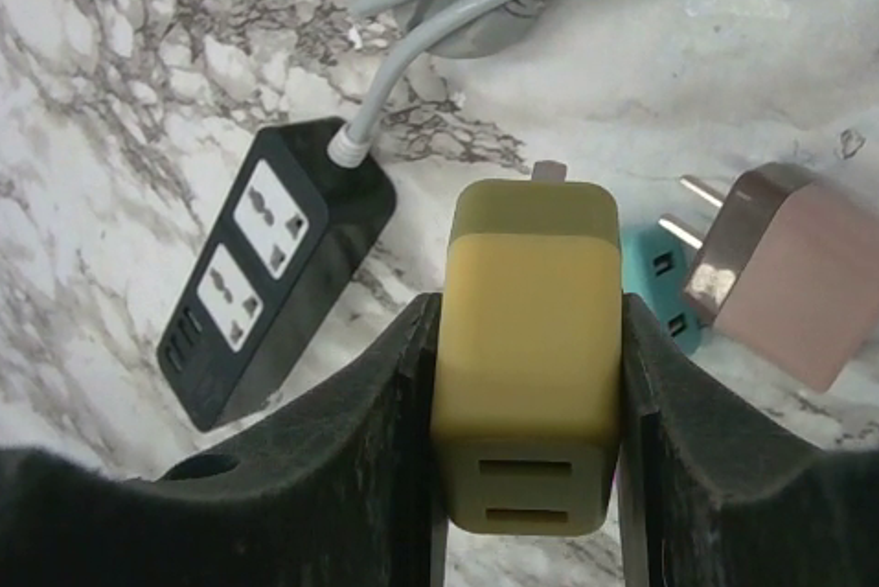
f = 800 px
Of the two, the black power strip at (306, 214) and the yellow plug at (526, 387), which is closest to the camera?
1) the black power strip
2) the yellow plug
-> 2
How far back from the lens is the teal plug at (657, 260)?
1) 333 millimetres
2) 225 millimetres
3) 493 millimetres
-> 2
Judging by the image, how wide do you think the black power strip at (306, 214) is?
1) 56 millimetres
2) 31 millimetres
-> 1
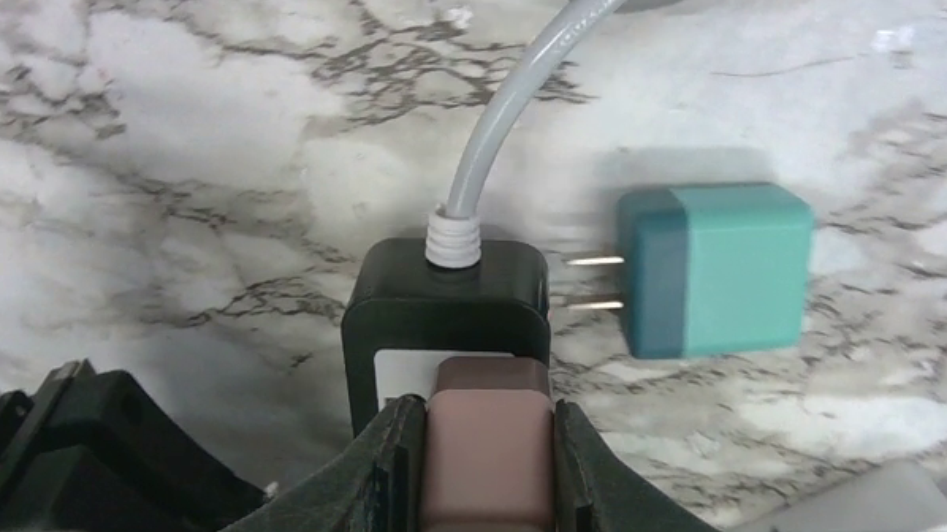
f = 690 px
How far back from the lens is the plug at (428, 314)?
1) 313 millimetres
2) 155 millimetres
3) 77 millimetres
4) 38 millimetres
-> 2
Judging by the image, how wide do you think the teal charger at (713, 239) is?
1) 46 millimetres
2) 85 millimetres
-> 1
